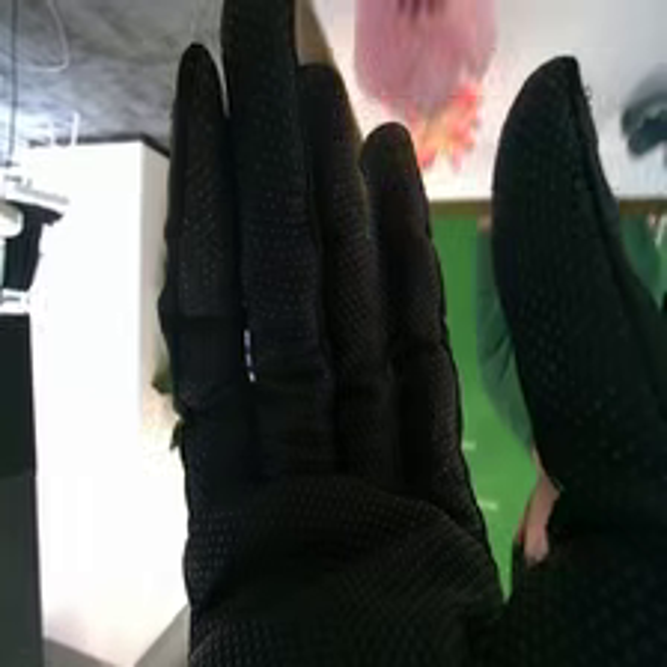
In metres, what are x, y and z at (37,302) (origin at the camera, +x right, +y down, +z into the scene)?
(-2.329, -0.126, 2.593)

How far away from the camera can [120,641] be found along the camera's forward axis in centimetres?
254.0

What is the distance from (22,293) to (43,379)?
0.394 metres

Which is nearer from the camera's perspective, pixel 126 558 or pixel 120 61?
pixel 120 61

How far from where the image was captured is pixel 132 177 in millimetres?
2507

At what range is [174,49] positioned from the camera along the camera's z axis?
1.729 metres

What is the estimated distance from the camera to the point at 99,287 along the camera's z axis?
8.310ft

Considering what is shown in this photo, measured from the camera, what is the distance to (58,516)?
2583 mm

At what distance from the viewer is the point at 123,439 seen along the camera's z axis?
99.16 inches

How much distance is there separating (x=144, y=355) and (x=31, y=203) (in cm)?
94.5

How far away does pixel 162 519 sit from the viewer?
2758mm

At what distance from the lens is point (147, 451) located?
2587mm

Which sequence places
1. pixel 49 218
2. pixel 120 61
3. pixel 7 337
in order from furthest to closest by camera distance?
1. pixel 49 218
2. pixel 120 61
3. pixel 7 337

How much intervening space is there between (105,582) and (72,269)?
1.372 meters

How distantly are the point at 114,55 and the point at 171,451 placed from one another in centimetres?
172.9

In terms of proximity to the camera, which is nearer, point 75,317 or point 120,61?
point 120,61

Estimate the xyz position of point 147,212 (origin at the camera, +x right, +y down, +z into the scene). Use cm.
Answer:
(-141.7, -49.8, 250.3)
